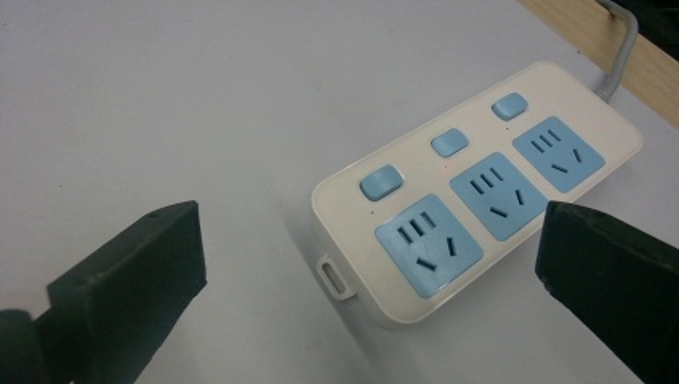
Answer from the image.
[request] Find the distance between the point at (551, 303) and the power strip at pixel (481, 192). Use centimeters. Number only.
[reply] 6.5
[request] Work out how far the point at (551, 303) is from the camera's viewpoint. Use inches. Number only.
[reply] 6.4
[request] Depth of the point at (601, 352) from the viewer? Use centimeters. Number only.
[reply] 15.5
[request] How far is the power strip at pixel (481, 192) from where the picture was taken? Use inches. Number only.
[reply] 6.1
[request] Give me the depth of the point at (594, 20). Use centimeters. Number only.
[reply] 29.2
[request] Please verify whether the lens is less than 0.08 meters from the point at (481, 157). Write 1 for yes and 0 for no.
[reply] 0
